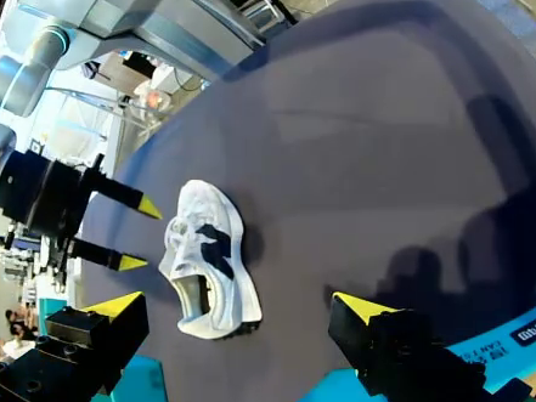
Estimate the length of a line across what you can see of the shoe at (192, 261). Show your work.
Physical size ≈ 13.4 cm
Endpoints: (159, 269), (240, 251)
Apparent size = sqrt((240 - 159)^2 + (269 - 251)^2) = 83 px
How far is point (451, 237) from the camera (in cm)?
22.7
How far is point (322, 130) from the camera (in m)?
0.380
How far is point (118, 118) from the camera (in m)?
3.187
